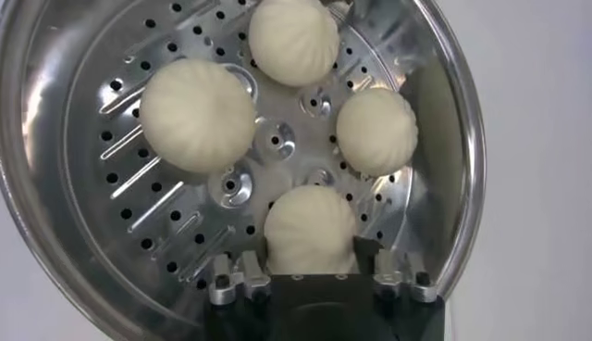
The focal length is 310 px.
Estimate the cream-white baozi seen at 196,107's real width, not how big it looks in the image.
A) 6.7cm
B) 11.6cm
A
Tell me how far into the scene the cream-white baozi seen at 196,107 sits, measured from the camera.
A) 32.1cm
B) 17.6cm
B
